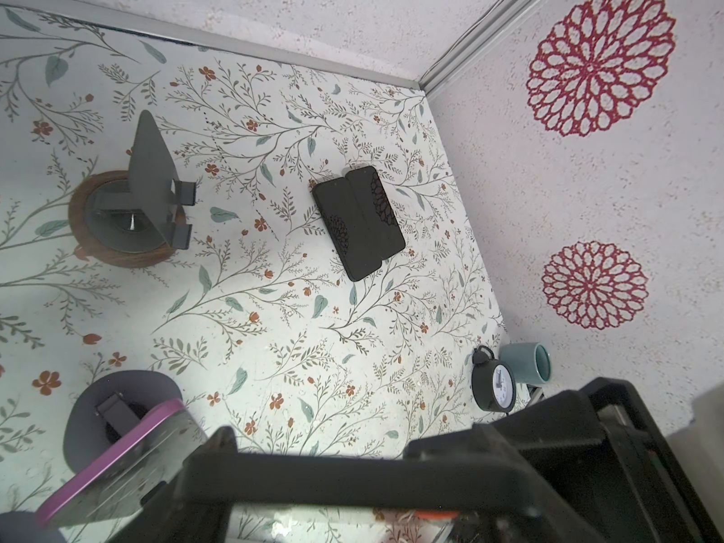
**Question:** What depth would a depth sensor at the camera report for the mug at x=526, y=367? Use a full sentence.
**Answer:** Looking through the camera, the mug at x=526, y=367 is about 60.6 centimetres away.

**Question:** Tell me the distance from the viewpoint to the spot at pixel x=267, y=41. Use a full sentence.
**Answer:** The camera is separated from the spot at pixel x=267, y=41 by 47.2 centimetres.

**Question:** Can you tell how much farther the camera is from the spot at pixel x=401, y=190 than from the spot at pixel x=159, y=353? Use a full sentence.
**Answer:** The depth of the spot at pixel x=401, y=190 exceeds that of the spot at pixel x=159, y=353 by 28.4 centimetres.

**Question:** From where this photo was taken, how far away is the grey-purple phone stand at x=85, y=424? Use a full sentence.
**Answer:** In this image, the depth of the grey-purple phone stand at x=85, y=424 is roughly 24.9 centimetres.

